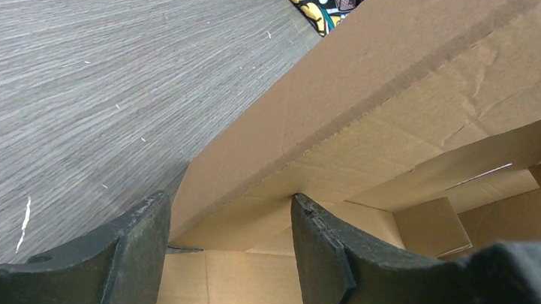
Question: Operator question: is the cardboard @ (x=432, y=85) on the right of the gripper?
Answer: yep

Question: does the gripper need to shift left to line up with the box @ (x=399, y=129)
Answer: nope

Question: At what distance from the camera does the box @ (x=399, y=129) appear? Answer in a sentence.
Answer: From the viewpoint of this photo, the box @ (x=399, y=129) is 11.8 cm away.

